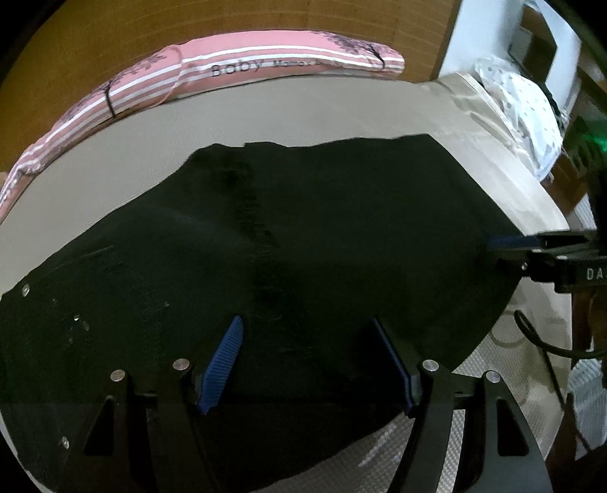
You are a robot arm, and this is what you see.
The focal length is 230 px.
Which is closest to the camera between the point at (179, 306) and the bed at (266, 110)? Tell me briefly.

the point at (179, 306)

What distance separates the point at (164, 77) from the camera? Report lengths in centimetres. Tell me briefly.

Somewhere near 25.0cm.

The pink pillow at (228, 72) vs the black pants at (304, 247): is the first one farther from the camera?

Yes.

